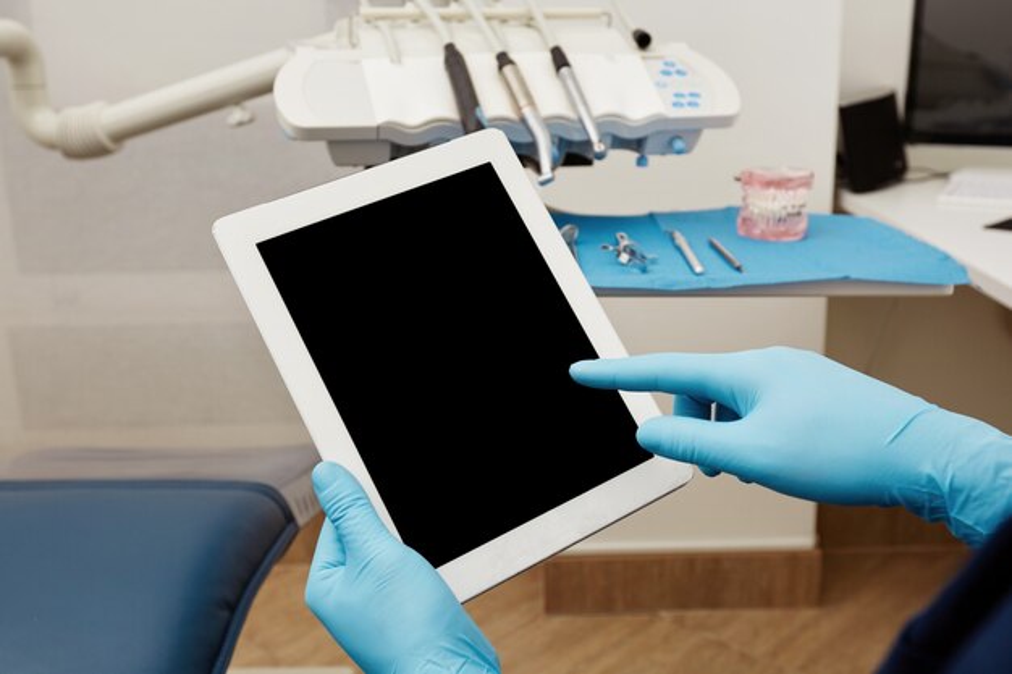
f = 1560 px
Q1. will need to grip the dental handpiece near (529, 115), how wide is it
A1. Just about 0.02 m.

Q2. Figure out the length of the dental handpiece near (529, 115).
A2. That's around 0.14 m.

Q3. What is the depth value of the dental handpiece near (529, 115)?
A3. Somewhere near 1.56 m.

